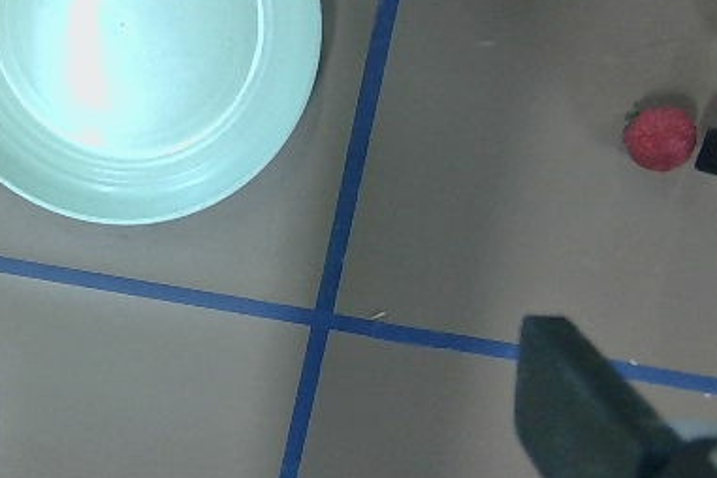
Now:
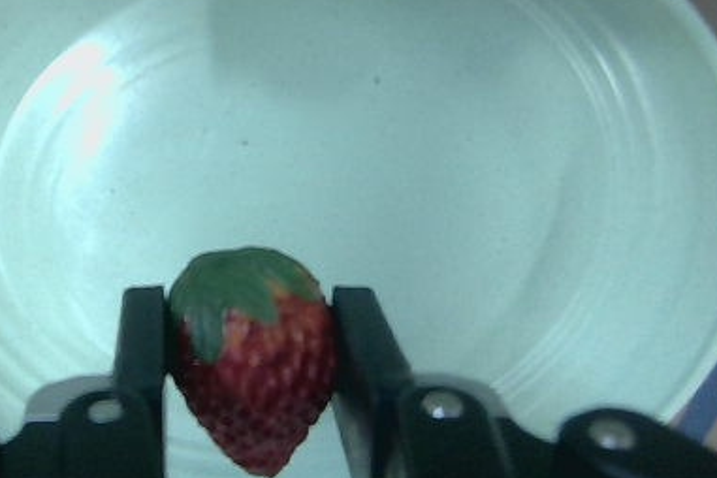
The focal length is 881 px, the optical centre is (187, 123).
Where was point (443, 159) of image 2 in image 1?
out of view
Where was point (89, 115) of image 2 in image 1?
out of view
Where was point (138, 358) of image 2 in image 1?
on the gripper
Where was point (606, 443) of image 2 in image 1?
on the gripper
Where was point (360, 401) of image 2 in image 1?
on the gripper
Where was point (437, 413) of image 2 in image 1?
on the gripper
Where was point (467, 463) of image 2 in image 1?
on the gripper
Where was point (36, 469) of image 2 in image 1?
on the gripper
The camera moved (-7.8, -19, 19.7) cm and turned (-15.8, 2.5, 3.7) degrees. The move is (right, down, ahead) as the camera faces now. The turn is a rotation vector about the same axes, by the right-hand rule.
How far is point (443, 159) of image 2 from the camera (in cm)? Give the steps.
Match in image 1: out of view, so can't triangulate
Estimated depth: about 19.5 cm
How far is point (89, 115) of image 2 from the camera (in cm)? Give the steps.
Match in image 1: out of view, so can't triangulate
Estimated depth: about 18.9 cm
